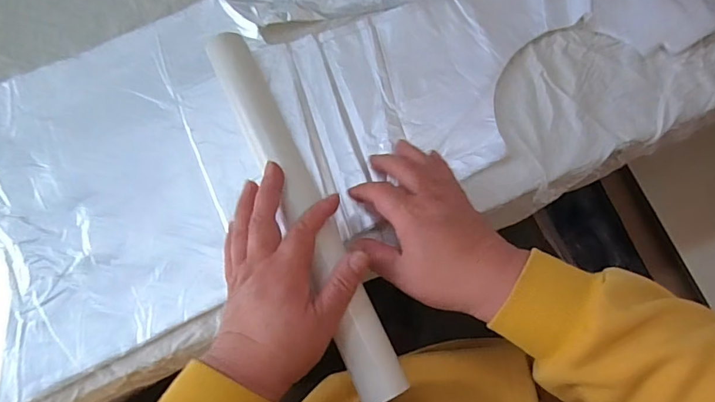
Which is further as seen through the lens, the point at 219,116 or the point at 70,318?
the point at 219,116

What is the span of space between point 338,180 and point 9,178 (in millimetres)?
295

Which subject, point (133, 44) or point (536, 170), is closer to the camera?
point (536, 170)

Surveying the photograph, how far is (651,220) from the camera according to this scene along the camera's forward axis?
1.948 feet

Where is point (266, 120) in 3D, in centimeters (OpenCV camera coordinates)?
(-8.0, -7.3, 41.6)

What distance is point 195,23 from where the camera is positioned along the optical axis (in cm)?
48.6

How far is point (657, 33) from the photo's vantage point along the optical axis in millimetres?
420

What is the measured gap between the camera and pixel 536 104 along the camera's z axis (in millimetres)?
420

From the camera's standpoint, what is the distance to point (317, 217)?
1.158 ft

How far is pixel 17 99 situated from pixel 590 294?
20.98 inches

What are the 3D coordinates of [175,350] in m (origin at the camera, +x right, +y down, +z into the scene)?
(-0.145, 0.120, 0.385)

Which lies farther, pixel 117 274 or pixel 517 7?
pixel 517 7

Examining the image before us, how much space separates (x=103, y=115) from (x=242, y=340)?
277 millimetres

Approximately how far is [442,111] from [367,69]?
0.285 feet

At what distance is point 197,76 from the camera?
463 mm

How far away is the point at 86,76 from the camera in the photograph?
0.467 m

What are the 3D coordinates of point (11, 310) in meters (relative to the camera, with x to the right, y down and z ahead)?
(-0.276, 0.087, 0.396)

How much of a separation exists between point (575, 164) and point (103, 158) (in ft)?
1.424

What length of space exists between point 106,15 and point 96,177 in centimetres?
18.9

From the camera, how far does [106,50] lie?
1.568ft

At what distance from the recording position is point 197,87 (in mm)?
459
